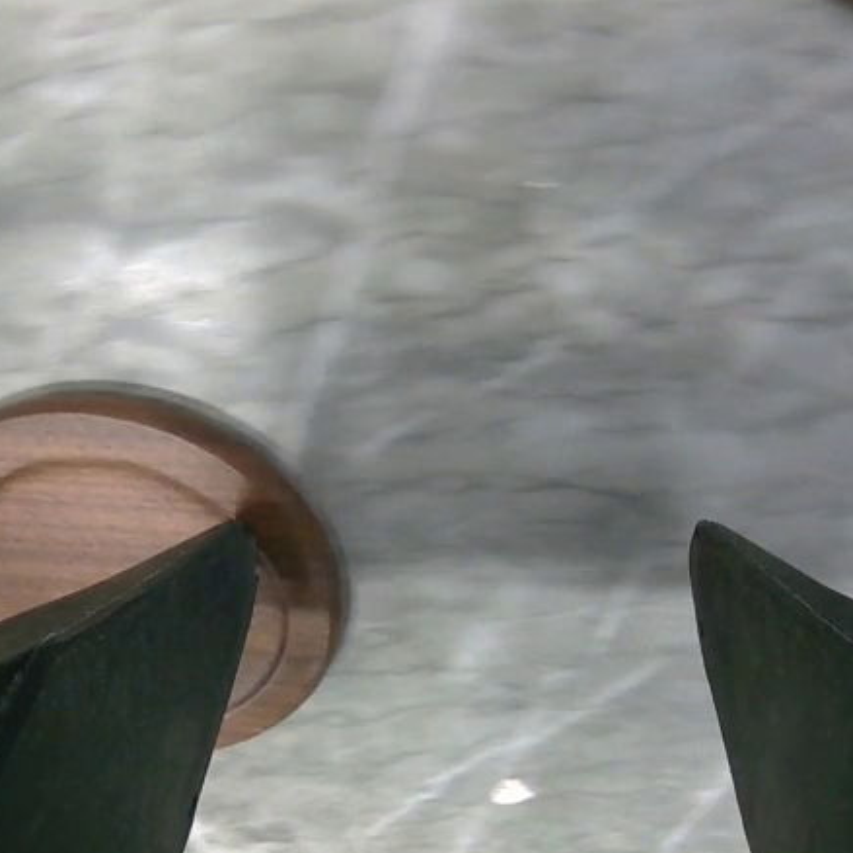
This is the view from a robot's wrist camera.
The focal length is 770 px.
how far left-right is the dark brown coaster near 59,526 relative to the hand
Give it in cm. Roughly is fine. My estimate is 8 cm to the left.
